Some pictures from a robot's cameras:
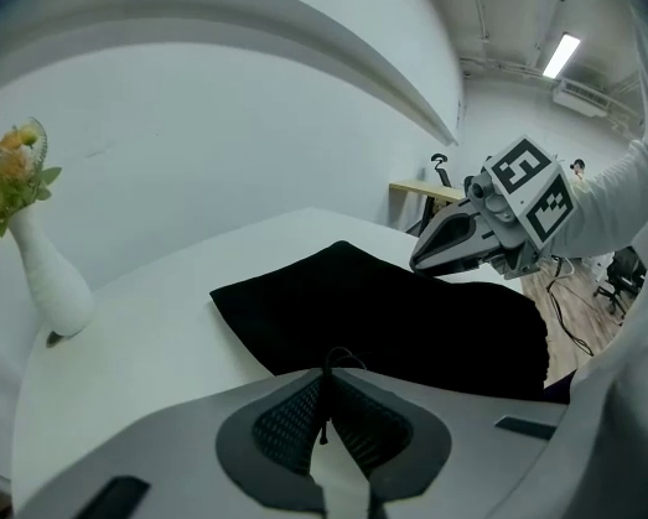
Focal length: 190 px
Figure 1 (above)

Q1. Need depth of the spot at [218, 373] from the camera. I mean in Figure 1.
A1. It's roughly 141 mm from the lens.

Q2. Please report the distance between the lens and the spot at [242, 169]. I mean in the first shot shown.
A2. I'd say 588 mm.

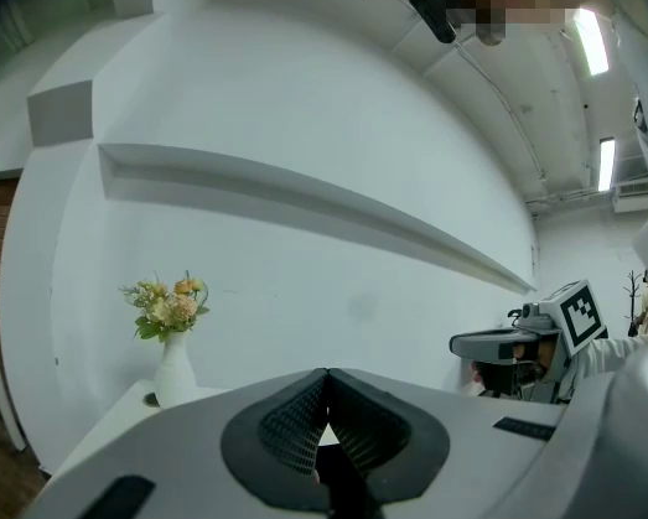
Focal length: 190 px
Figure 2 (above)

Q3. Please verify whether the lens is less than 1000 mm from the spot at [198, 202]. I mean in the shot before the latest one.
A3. Yes

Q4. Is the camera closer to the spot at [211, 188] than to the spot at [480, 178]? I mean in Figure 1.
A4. No

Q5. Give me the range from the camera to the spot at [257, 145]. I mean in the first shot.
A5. It's 593 mm away.

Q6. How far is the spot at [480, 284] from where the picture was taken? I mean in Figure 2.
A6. About 1375 mm.

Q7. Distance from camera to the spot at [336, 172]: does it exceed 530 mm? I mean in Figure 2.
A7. Yes

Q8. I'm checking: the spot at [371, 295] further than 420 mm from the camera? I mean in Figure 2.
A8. Yes

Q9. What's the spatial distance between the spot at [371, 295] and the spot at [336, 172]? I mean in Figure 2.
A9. Just about 570 mm.

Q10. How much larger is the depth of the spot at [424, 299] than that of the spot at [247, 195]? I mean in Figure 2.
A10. Around 336 mm deeper.

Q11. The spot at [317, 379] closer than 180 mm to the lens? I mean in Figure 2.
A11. Yes

